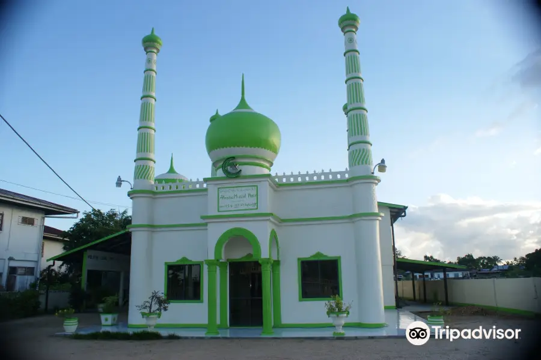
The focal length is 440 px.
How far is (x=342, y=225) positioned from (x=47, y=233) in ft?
68.8

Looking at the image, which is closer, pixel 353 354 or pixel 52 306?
pixel 353 354

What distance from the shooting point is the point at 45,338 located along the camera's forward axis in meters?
13.1

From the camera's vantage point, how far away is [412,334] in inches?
447

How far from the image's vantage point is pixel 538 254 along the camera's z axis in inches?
784

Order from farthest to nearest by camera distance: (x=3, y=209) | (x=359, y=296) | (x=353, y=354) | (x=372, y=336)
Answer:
1. (x=3, y=209)
2. (x=359, y=296)
3. (x=372, y=336)
4. (x=353, y=354)

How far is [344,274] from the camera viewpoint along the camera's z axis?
14312mm

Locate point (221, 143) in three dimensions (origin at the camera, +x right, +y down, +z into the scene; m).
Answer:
(-1.70, -1.27, 15.23)

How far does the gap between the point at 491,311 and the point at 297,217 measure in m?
9.38

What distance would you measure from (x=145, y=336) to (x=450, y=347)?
8.17m

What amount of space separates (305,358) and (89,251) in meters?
15.4

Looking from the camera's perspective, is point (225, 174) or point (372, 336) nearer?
point (372, 336)

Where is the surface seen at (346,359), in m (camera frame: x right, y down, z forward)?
(1.59, 3.76, 9.16)

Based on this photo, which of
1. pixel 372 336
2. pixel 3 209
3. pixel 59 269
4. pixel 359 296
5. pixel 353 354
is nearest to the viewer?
pixel 353 354

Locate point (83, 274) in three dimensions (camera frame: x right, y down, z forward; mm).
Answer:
(-9065, 4583, 21188)

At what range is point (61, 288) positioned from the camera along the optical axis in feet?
75.2

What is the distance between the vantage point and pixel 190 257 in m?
15.4

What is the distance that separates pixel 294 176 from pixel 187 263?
4856mm

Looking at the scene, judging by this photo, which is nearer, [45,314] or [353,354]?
[353,354]

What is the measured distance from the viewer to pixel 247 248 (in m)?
15.1

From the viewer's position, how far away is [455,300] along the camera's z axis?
22453 mm

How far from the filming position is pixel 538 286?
14953 mm

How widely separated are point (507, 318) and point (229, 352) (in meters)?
10.6
